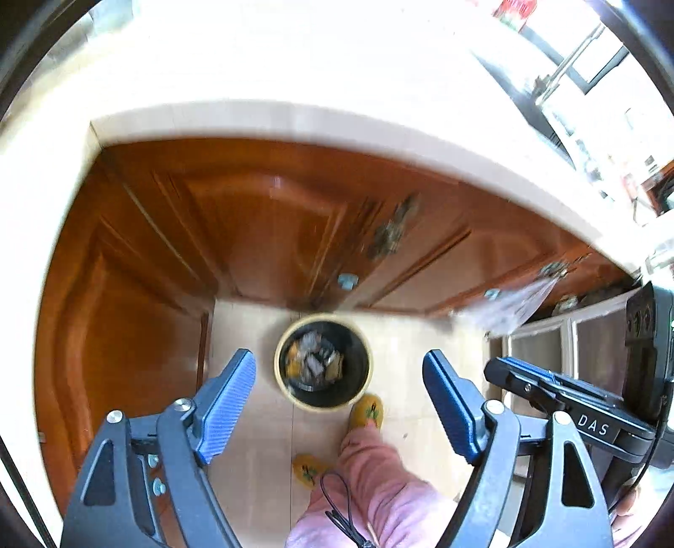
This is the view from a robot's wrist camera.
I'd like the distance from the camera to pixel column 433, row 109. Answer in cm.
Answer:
Roughly 15.9 centimetres from the viewpoint.
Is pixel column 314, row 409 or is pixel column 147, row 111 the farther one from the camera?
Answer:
I think pixel column 314, row 409.
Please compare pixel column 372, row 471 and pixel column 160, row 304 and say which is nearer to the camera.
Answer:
It's pixel column 160, row 304.
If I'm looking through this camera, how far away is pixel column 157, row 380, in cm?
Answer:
It's about 36.1 centimetres away.
